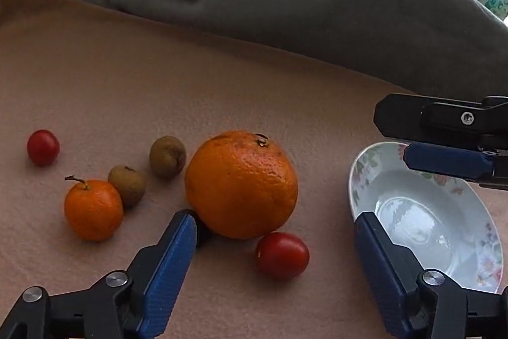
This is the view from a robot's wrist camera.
Across, is the large orange bigger than 4 centimeters? (yes/no) yes
Which has the larger depth value, the large orange or the grey cushion? Tell me briefly. That would be the grey cushion.
Which one is closer to the lens, the small red tomato or the empty floral white plate, in this image? Tell me briefly. The small red tomato, it seems.
